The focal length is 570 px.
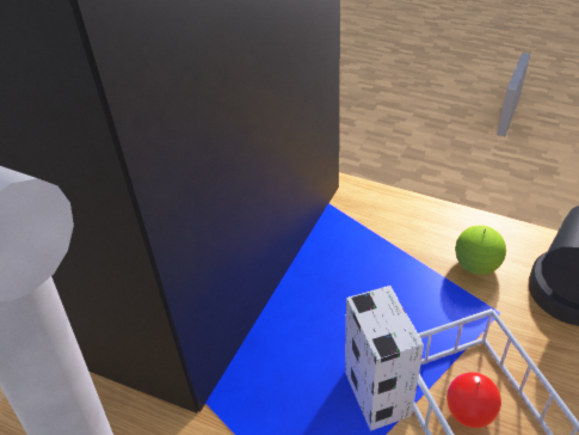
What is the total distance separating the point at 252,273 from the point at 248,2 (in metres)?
0.37

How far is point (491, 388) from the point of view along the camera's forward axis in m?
0.70

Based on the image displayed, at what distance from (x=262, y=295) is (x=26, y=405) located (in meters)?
0.57

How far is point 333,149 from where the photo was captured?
1.03m

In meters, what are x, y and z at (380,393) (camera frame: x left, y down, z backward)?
(-0.111, 0.214, -0.684)

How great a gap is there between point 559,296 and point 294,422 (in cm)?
44.1

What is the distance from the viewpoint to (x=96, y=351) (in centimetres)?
78.4

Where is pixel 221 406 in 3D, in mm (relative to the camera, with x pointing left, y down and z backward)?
(91, 256, -782)

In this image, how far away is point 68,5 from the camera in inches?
16.18

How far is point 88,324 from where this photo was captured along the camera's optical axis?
0.74 meters

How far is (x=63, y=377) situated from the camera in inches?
12.37

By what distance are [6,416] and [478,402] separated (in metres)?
0.62

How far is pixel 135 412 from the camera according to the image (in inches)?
30.94

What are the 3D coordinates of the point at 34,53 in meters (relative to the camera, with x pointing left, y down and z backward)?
(0.198, -0.128, -0.459)

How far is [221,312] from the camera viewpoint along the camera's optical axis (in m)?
0.76

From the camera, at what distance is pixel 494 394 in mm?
701
